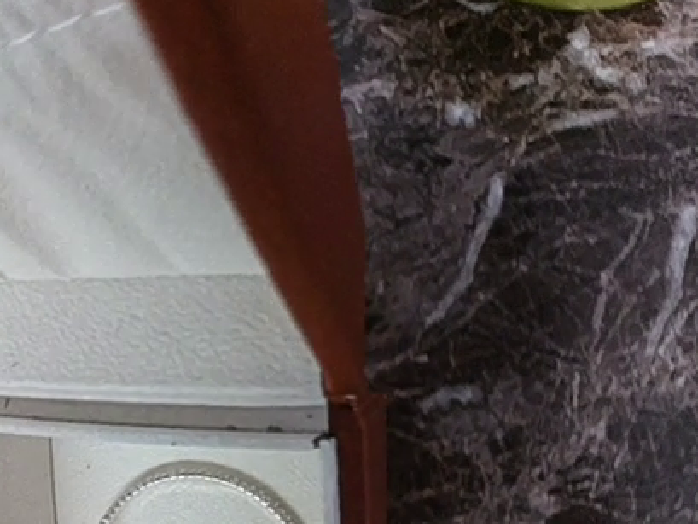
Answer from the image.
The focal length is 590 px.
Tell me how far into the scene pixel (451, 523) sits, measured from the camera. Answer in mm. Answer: 128 mm, roughly.
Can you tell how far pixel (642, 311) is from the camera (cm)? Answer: Its depth is about 13.3 cm.
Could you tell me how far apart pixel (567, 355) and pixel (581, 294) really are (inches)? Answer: 0.6 in or so.
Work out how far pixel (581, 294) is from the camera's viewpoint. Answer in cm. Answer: Approximately 13.6 cm.
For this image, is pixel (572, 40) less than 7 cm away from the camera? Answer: No.
